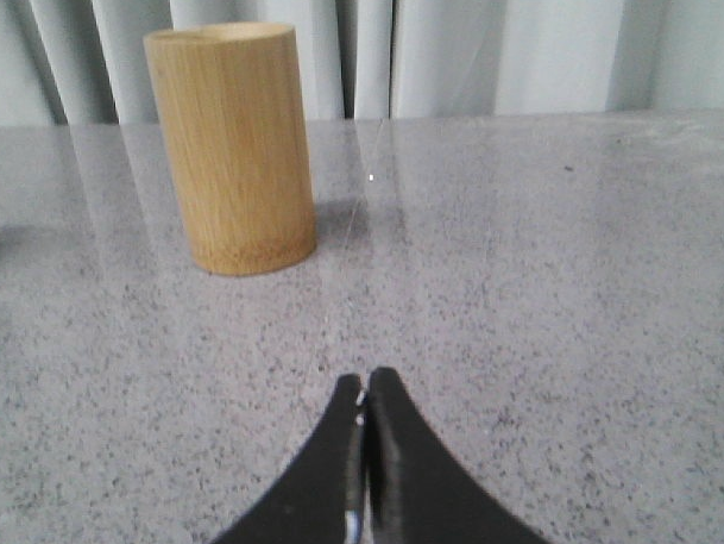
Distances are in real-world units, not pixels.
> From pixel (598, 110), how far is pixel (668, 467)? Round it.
52 cm
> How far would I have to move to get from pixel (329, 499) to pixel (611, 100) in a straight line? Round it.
66 cm
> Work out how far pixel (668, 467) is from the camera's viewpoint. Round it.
21 cm
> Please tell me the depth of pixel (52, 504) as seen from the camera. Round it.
20 cm
